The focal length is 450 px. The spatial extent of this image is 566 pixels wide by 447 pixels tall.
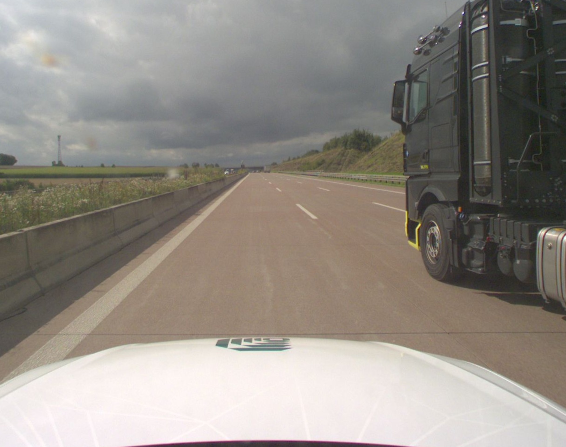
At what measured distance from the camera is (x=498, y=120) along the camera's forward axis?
4.70 metres

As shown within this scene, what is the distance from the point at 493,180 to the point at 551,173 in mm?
826

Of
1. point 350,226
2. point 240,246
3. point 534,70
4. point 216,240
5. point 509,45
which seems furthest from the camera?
point 350,226

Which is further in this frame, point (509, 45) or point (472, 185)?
point (472, 185)

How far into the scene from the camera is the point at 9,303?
487cm

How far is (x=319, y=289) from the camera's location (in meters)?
6.01

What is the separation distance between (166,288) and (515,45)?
15.9 feet

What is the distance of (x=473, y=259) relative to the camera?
534cm

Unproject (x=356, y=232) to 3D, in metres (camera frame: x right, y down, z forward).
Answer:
(1.73, 0.17, 11.23)

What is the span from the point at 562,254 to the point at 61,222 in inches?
246

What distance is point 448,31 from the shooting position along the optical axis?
569 centimetres

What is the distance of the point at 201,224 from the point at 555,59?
33.3 ft

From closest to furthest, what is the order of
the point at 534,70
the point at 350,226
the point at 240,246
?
1. the point at 534,70
2. the point at 240,246
3. the point at 350,226

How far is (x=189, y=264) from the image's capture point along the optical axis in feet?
24.1

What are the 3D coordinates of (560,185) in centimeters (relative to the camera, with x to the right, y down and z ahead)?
(229, -34, 397)

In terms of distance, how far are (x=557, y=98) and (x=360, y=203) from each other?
16.3 m

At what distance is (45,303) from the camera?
17.2 feet

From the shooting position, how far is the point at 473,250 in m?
5.36

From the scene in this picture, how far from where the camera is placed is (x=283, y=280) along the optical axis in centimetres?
626

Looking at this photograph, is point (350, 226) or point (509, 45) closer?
point (509, 45)

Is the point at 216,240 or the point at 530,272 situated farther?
the point at 216,240

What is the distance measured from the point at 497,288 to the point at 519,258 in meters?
0.40

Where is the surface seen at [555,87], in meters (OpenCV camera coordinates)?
(2.29, -1.15, 3.92)
